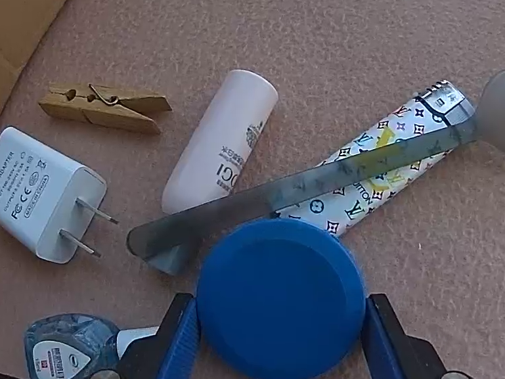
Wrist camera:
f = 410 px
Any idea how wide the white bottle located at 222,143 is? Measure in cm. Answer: 2.0
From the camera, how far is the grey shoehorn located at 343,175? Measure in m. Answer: 0.127
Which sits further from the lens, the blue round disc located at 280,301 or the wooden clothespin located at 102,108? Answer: wooden clothespin
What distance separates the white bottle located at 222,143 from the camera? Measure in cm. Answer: 12.7
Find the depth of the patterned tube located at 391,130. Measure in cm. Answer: 13.2
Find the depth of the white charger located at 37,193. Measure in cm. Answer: 12.2
